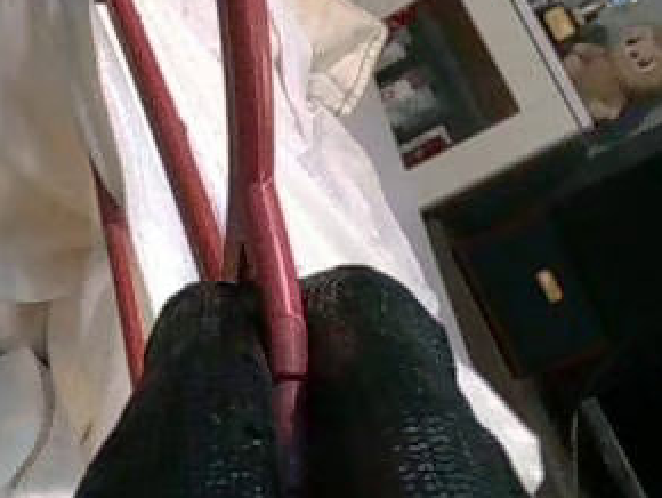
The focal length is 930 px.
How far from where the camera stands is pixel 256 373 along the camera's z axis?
0.074m

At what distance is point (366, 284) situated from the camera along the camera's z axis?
0.088 metres

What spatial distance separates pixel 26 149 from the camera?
0.213 m

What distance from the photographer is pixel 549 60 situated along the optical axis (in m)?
1.374

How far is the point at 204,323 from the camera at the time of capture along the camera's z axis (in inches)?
3.15

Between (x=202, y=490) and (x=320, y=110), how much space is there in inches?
26.63

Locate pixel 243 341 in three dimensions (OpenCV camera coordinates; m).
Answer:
(-0.008, 0.008, 0.078)

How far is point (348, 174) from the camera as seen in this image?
744 millimetres

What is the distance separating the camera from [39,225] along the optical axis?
0.759 ft

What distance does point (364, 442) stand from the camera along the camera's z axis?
0.068 meters

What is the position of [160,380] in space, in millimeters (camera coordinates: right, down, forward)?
(-14, 10, 72)

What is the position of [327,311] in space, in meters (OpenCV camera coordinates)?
(-0.001, 0.006, 0.084)

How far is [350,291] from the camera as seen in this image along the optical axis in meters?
0.087
